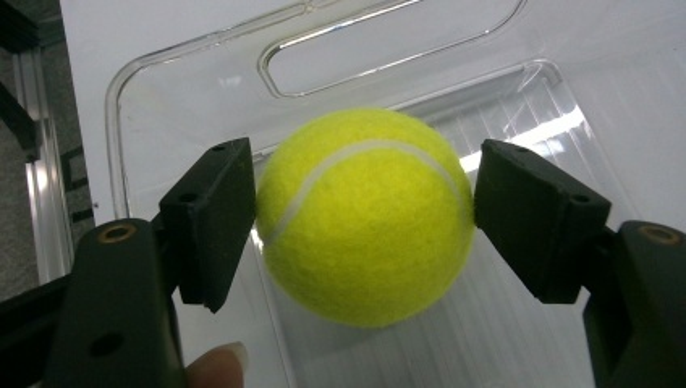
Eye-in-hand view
* **the point at (23,243) distance to camera (mm):** 890
* **the point at (455,366)/the point at (338,63) farther from lens:** point at (338,63)
* **range to the point at (515,107) (mm):** 150
* **the point at (466,164) z distance from camera (mm):** 146
* **the point at (91,91) depth (from camera) (mm):** 184
* **3D dist the point at (466,164) to the point at (86,49) (mm):** 207
* **depth of the point at (86,49) (mm):** 190
